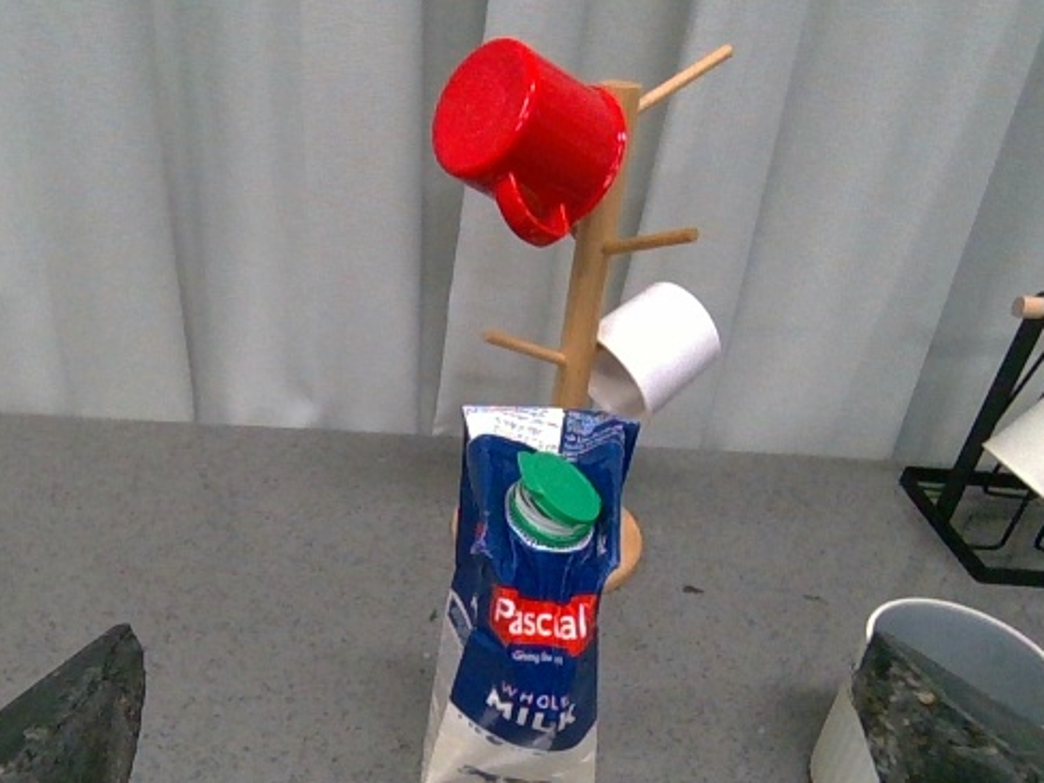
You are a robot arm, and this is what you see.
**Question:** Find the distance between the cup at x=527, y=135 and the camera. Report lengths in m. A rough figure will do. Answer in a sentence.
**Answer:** Looking through the camera, the cup at x=527, y=135 is about 0.38m away.

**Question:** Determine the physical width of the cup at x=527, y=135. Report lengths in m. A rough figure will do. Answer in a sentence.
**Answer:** A gripper closing on the cup at x=527, y=135 needs an opening of about 0.09m.

